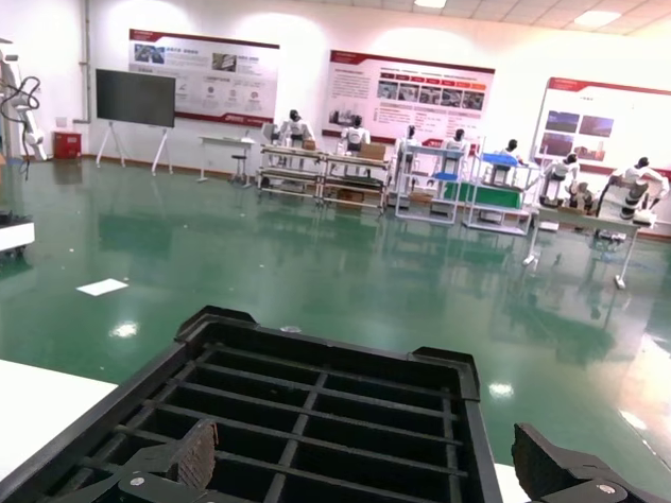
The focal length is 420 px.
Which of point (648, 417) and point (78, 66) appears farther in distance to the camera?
point (78, 66)

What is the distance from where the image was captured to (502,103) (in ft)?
18.936

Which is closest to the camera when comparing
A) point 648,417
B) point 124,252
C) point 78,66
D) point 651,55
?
point 648,417

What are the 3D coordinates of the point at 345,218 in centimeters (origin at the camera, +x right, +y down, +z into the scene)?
(12.7, -41.7, 522.1)

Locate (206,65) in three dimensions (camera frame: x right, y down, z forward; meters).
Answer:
(-1.912, -2.764, 6.163)

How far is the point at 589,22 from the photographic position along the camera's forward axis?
5.311 m

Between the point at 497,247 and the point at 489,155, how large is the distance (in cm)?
128.1

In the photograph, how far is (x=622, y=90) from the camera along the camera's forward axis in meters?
5.484

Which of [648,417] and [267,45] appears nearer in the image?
[648,417]

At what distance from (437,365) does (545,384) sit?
1998mm

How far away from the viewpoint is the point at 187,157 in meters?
6.446

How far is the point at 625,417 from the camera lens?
6.307ft

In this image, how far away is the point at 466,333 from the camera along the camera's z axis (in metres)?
2.569

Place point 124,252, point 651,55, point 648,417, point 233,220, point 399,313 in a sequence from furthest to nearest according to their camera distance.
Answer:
point 651,55 > point 233,220 > point 124,252 > point 399,313 > point 648,417

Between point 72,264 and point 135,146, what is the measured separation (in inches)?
166.59

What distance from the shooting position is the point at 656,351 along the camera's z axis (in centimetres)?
264.5

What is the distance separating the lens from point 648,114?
5488 millimetres

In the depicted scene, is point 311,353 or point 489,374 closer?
point 311,353

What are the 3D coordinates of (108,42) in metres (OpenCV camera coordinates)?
(-3.414, -3.144, 6.246)

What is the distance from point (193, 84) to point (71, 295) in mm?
4764

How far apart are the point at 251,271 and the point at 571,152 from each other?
15.957 ft

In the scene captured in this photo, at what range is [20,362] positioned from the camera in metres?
1.744

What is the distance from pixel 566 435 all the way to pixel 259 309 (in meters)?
1.705
